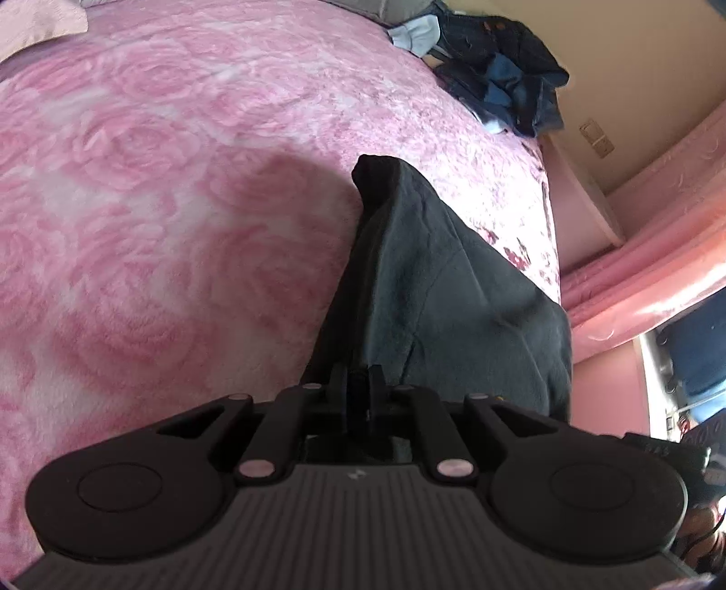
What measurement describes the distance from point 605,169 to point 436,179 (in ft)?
4.123

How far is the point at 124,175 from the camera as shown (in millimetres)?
215

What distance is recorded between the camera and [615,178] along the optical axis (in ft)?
3.673

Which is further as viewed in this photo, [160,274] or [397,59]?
[397,59]

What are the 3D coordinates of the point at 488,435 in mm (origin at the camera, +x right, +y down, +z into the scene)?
(32, 35, 73)

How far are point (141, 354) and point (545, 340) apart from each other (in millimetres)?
323

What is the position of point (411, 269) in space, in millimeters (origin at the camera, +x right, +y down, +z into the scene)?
(36, -15, 225)

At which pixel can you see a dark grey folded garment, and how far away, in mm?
[436, 282], 233 mm

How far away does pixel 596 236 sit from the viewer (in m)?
0.914

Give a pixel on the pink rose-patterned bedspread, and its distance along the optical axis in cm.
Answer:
[159, 204], 22.3 cm

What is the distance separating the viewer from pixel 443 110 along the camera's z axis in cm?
58.6

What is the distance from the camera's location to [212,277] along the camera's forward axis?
22.1cm

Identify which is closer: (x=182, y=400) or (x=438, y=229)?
(x=182, y=400)

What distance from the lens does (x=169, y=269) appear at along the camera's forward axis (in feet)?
0.677

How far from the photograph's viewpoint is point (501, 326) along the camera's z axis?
0.249 metres

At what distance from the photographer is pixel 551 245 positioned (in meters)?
0.526

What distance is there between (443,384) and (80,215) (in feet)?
0.913

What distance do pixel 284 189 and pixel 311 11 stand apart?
2.037 ft

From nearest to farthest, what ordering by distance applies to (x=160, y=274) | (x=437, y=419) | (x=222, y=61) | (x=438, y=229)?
(x=437, y=419), (x=160, y=274), (x=438, y=229), (x=222, y=61)
